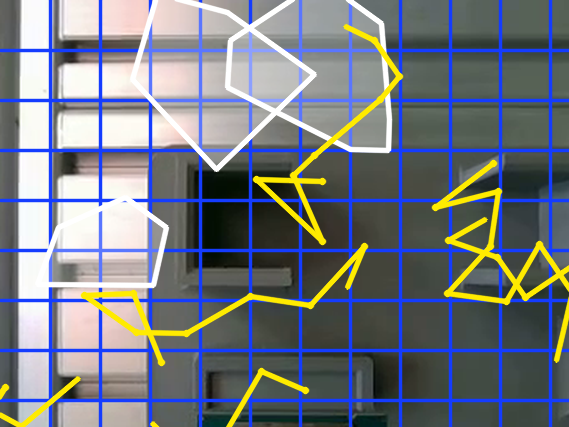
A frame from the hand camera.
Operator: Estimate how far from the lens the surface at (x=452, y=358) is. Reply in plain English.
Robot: Estimated at 226 millimetres.
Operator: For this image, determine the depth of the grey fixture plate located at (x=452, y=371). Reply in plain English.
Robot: I'd say 226 millimetres.
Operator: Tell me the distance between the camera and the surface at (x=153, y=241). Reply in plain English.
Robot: Close to 224 millimetres.
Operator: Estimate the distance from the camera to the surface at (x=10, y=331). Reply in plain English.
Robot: It's about 229 millimetres away.
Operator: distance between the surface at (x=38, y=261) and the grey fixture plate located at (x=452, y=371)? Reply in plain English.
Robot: Estimated: 149 millimetres.
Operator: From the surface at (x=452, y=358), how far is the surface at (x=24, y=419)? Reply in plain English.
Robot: That's roughly 151 millimetres.
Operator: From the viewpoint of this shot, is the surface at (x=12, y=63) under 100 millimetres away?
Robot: Nope.
